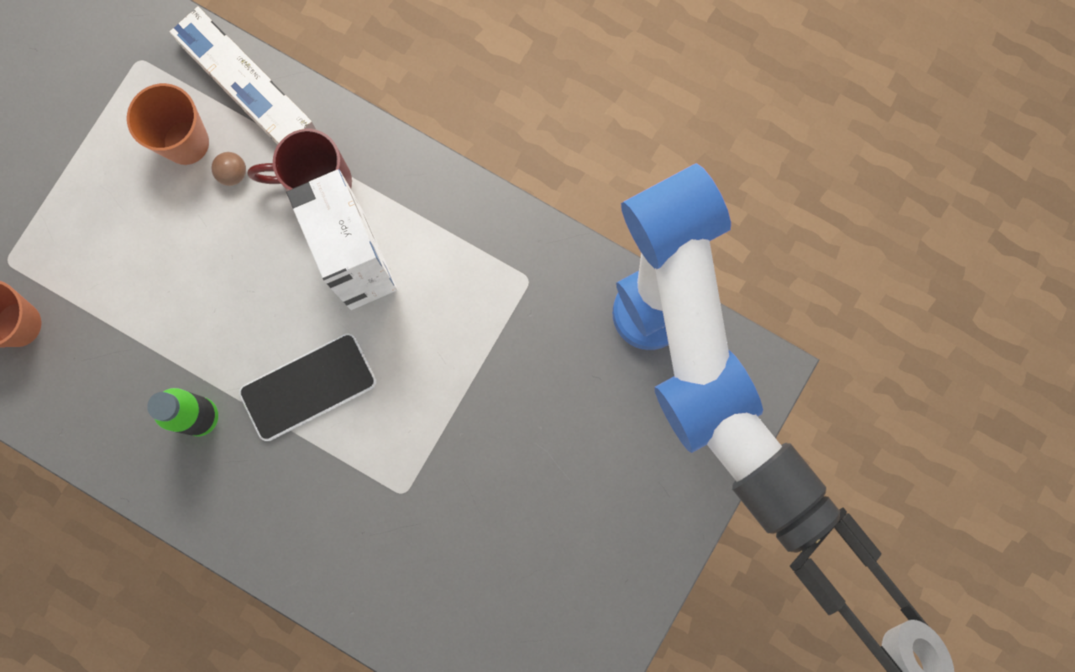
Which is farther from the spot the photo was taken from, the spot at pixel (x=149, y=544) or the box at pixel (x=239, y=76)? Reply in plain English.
The spot at pixel (x=149, y=544) is further.
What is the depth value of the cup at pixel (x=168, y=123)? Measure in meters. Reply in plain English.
1.4 meters.
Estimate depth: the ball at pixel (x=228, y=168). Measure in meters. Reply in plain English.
I'd estimate 1.3 meters.
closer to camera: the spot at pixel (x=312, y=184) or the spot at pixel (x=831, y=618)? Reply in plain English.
The spot at pixel (x=312, y=184), by the look of it.
